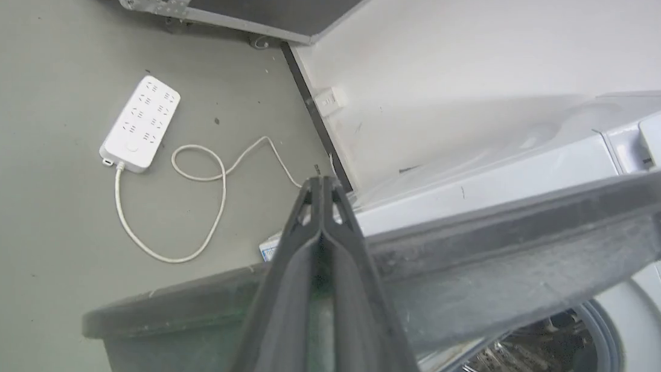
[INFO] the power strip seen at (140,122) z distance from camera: 65.1 centimeters
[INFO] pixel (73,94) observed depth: 58.4 centimeters
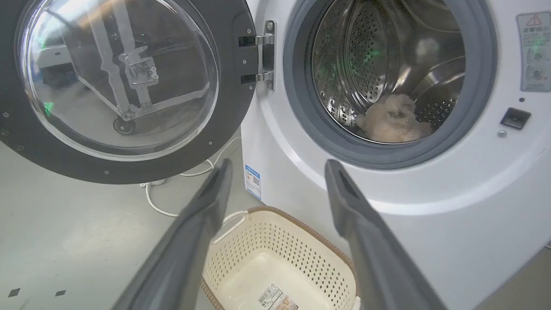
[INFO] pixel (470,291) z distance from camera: 36.9 centimeters
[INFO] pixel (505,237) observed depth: 30.4 centimeters
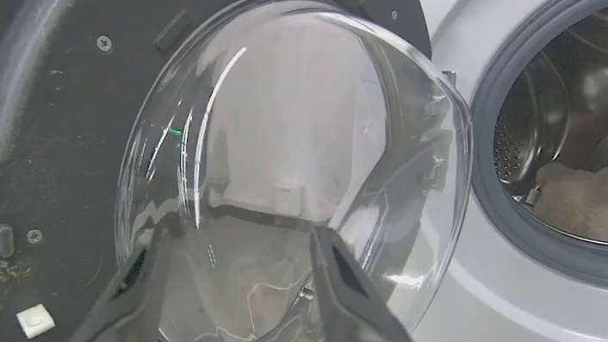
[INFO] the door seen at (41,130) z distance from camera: 20.2 centimeters
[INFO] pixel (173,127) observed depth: 24.0 centimeters
